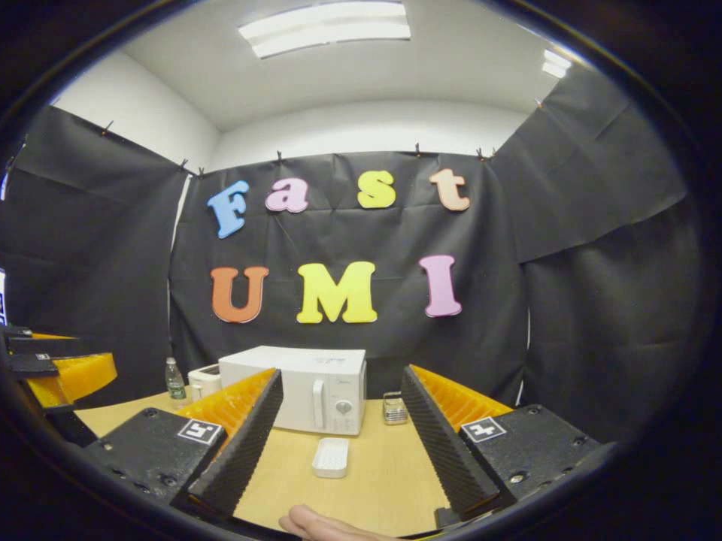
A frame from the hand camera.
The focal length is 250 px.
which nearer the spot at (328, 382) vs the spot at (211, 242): The spot at (328, 382)
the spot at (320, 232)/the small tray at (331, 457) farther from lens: The spot at (320, 232)
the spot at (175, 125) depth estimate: 1.33 m
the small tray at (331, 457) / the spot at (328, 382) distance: 0.23 m
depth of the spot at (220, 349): 0.99 m
